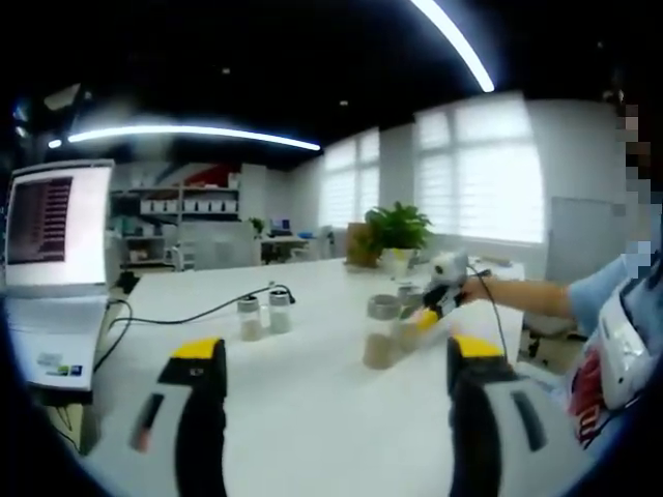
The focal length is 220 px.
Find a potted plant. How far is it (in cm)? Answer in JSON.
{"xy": [399, 228], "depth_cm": 103.9}
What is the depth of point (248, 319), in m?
0.389
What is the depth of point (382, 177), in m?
3.184
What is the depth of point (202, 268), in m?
1.271
